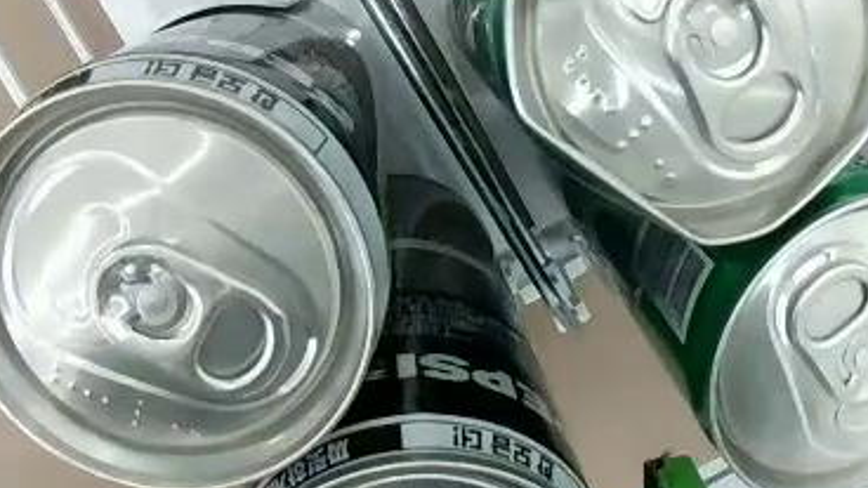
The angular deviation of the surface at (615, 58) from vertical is 86°.
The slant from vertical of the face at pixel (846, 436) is 84°.
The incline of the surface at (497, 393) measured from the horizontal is 90°.
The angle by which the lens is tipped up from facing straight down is 20°.
